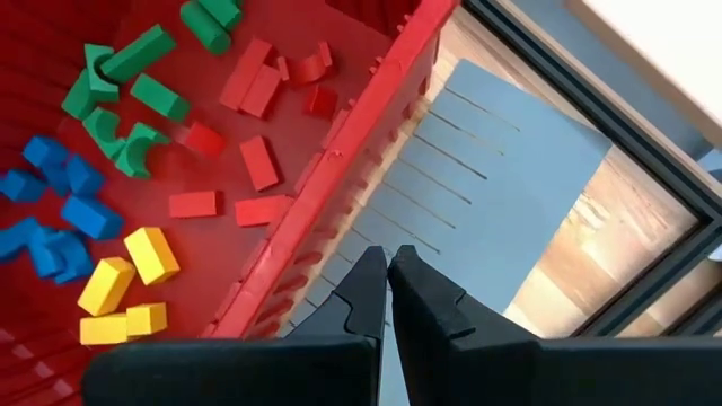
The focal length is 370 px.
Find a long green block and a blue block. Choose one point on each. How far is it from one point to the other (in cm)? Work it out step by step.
Long green block: at (201, 23), depth ~ 44.2 cm
Blue block: at (96, 220), depth ~ 44.6 cm
Difference across the image ~ 27.2 cm
Depth difference = 44.6 - 44.2 = 0.4 cm
Distance = sqrt(difference across the image**2 + depth difference**2) = sqrt(27.2**2 + 0.4**2) = 27.2 cm
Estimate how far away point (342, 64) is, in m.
0.434
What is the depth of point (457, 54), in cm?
42.0
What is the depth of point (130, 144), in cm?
43.9
